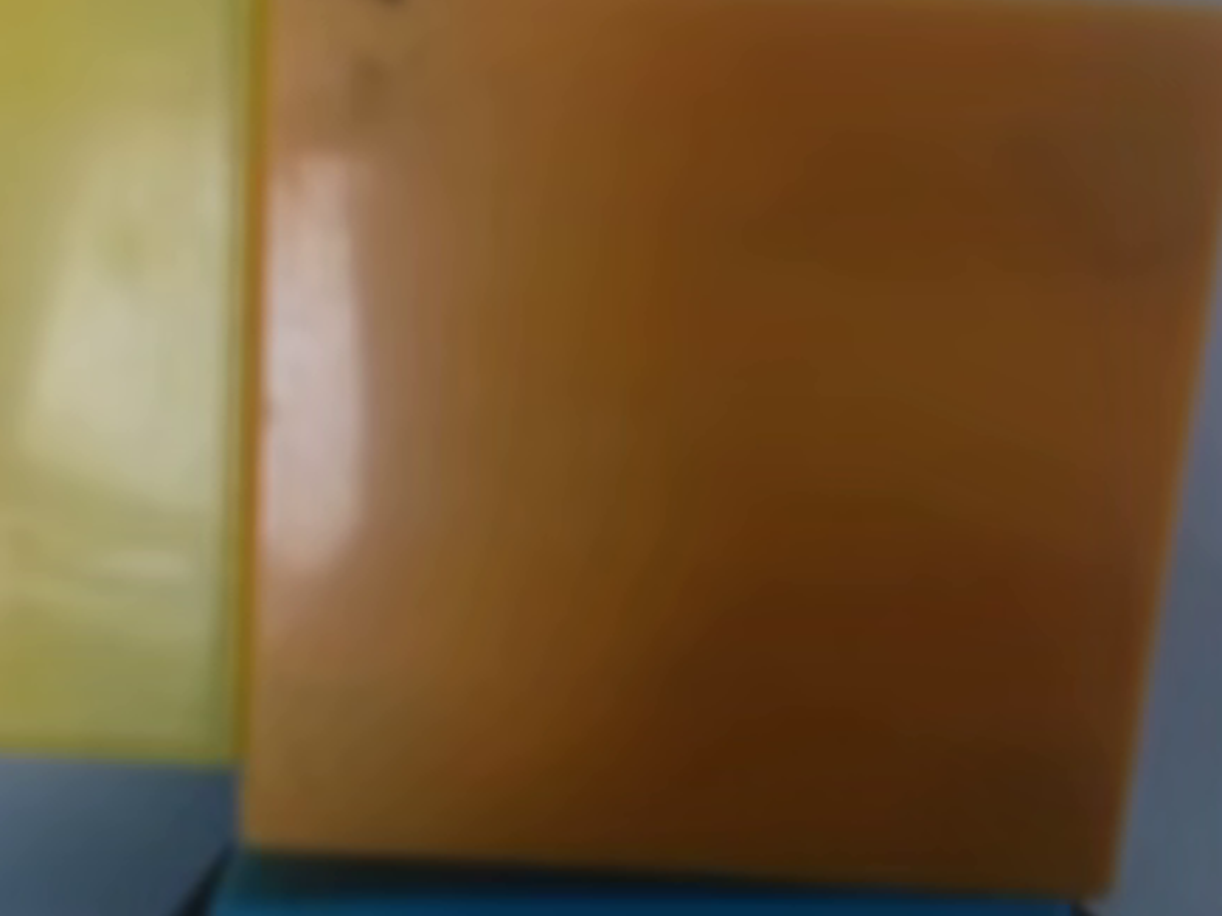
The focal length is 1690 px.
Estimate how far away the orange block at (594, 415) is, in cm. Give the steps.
Real span ≈ 4.3 cm
Edge pixels: (261, 388), (1177, 463)
Span in pixels = √((1177 − 261)² + (463 − 388)²) = 919 px
Depth = focal length × real span / span in pixels = 1690 × 4.3 / 919 = 7.9 cm
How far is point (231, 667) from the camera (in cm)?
8.4
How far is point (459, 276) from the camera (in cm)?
7.9
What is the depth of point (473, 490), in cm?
8.1
